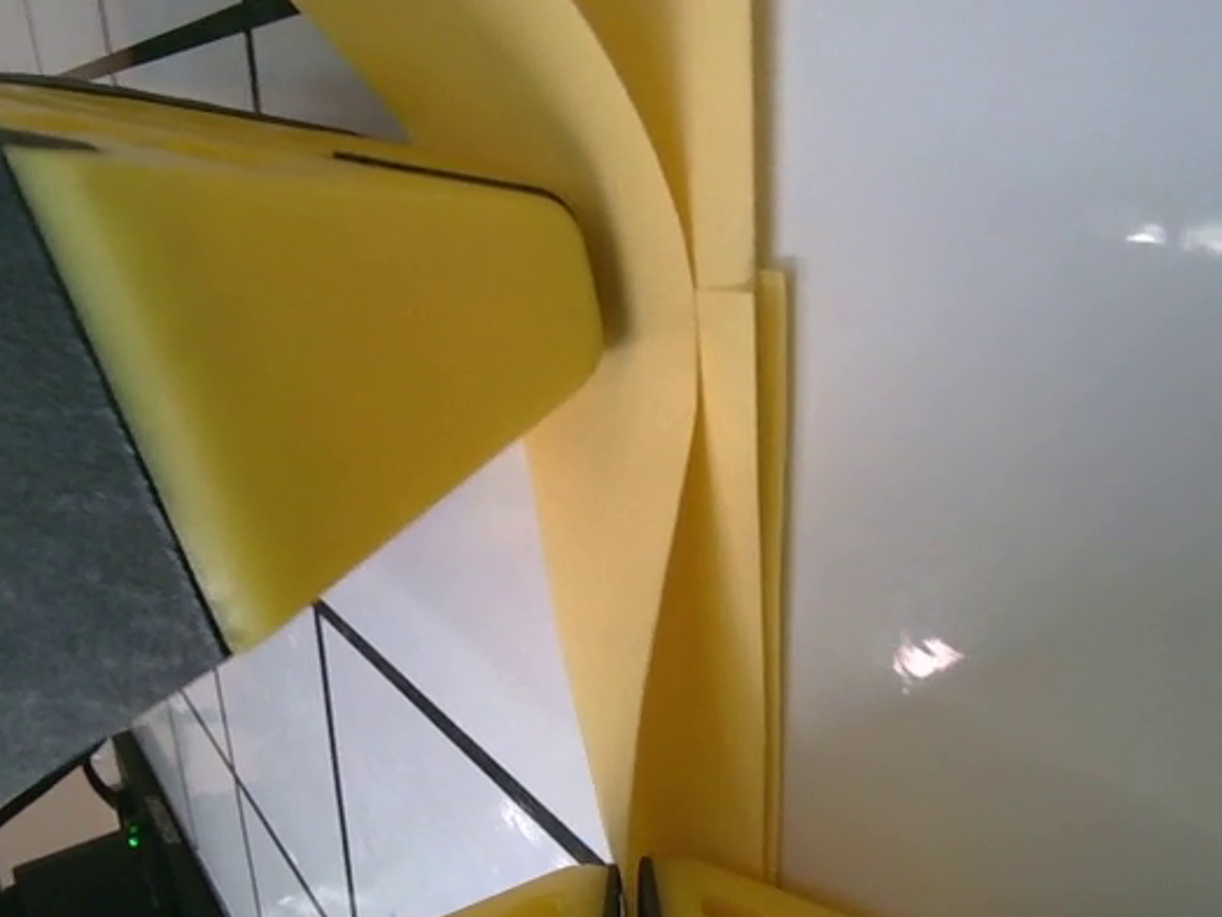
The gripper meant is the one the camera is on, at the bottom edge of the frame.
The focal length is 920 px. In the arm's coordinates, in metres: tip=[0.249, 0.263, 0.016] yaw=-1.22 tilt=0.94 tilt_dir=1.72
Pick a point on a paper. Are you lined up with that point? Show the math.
Paper: at (672, 586)
Spot straight below the gripper: (646, 903)
Gap right in the image ≈ 0.000 m
Gap up in the image ≈ 0.033 m
Image right, in the arm's axes = (cos(yaw), sin(yaw)) = (cos(-1.22), sin(-1.22)) = (0.344, -0.939)
Image up, in the arm's axes = (-sin(yaw), cos(yaw)) = (0.939, 0.344)
Move = gap right × image right + gap up × image up = 0.000 × (0.344, -0.939) + 0.033 × (0.939, 0.344) = (0.031, 0.011) m
Target = tip + move = (0.249, 0.263) + (0.031, 0.011) = (0.280, 0.274) m
Length of the move = √(0.031² + 0.011²) = 0.033 m
Lined up (within 0.02 m)? 0.033 ≥ 0.02, so no
